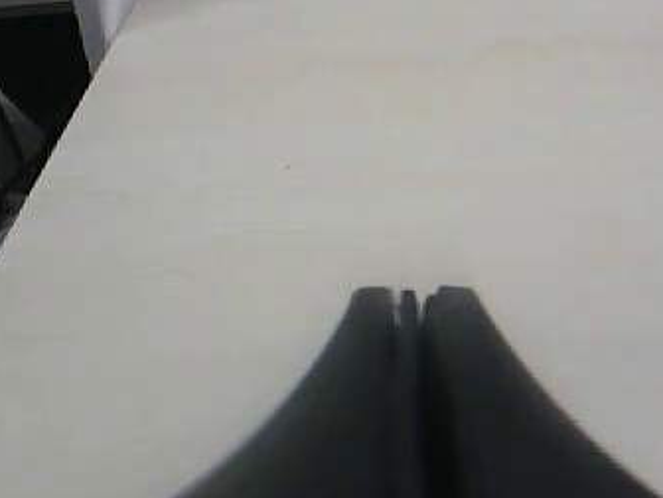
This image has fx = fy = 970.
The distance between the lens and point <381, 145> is 19.6 in.
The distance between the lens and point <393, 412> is 3.5 in.
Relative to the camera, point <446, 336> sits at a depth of 4.2 in.
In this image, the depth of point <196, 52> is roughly 24.0 in.
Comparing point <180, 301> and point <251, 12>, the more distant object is point <251, 12>.
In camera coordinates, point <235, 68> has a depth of 23.1 in.
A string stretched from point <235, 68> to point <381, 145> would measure 5.3 in.
